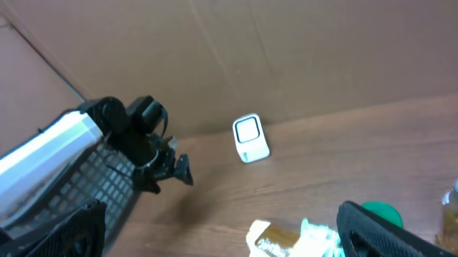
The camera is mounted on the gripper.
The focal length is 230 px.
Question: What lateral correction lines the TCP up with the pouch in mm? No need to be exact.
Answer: right 90

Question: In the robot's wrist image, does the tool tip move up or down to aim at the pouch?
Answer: down

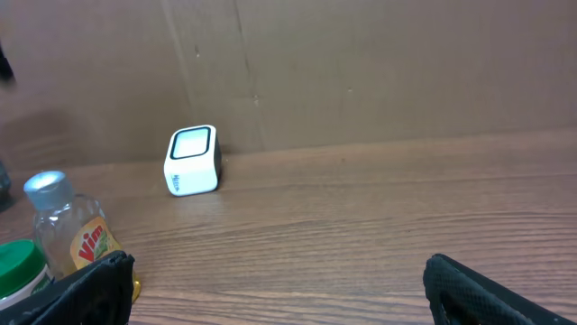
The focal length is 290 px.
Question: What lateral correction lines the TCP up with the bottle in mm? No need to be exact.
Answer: left 197

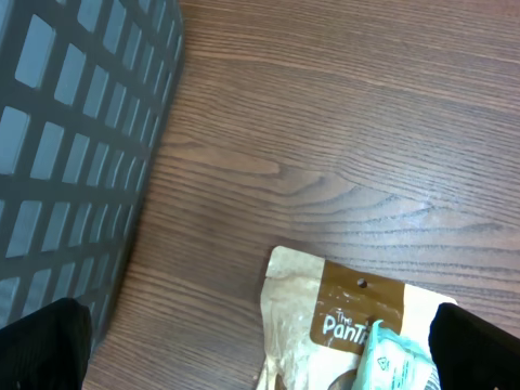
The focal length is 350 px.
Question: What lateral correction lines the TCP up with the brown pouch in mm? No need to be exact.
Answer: right 68

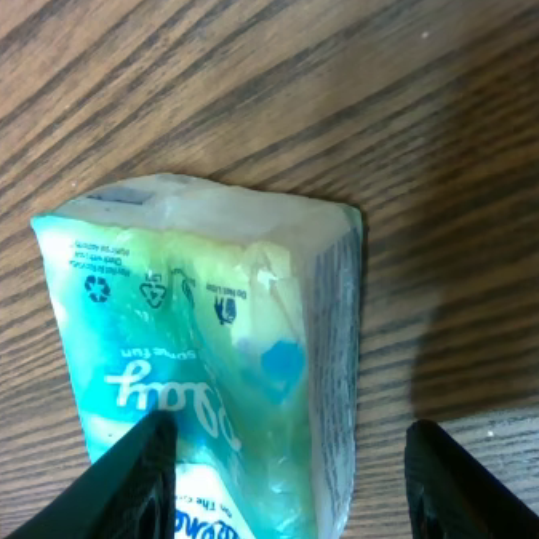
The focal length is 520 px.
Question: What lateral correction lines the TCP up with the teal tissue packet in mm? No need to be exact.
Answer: left 16

